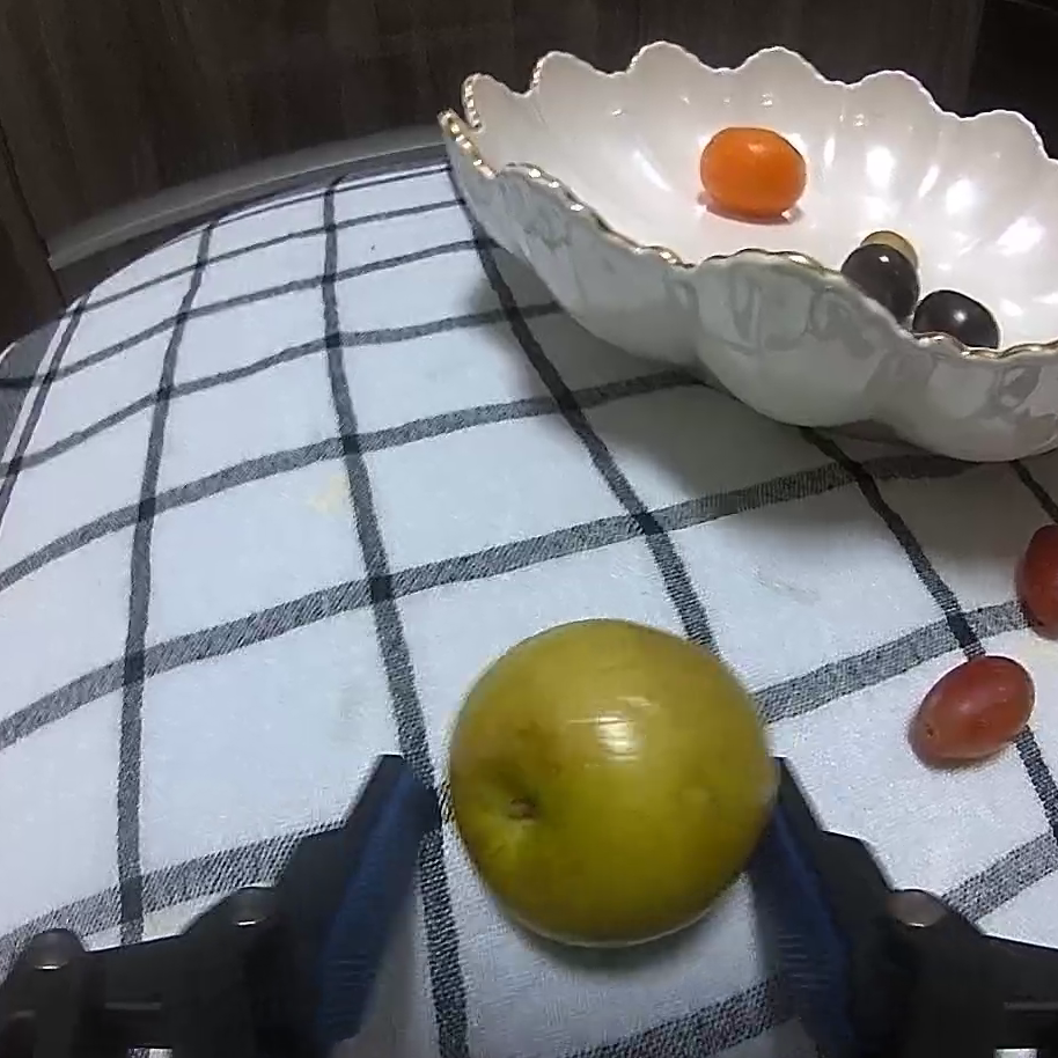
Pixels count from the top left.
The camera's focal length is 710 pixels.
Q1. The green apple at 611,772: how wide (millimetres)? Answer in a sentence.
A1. To grasp the green apple at 611,772, the gripper must open about 45 millimetres.

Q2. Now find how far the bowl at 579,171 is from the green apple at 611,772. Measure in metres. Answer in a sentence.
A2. The direct distance between the green apple at 611,772 and the bowl at 579,171 works out to 0.248 metres.

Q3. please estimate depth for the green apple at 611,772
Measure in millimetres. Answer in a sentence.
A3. Relative to the camera, the green apple at 611,772 sits at a depth of 85 millimetres.

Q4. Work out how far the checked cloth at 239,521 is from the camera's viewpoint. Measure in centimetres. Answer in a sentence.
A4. The estimated depth of the checked cloth at 239,521 from the camera is 16.4 centimetres.

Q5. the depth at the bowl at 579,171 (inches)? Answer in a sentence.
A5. Relative to the camera, the bowl at 579,171 sits at a depth of 9.7 inches.

